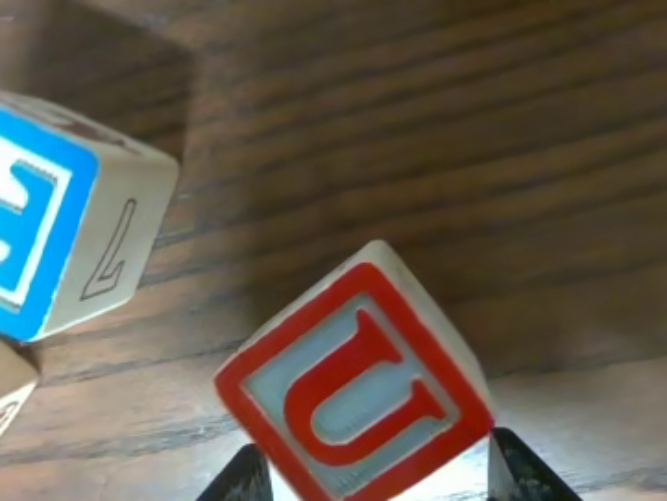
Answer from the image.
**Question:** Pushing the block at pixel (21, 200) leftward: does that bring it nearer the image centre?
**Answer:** no

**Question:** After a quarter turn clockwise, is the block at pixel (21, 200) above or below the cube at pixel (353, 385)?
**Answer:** above

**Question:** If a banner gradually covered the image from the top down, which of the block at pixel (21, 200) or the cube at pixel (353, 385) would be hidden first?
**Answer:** the block

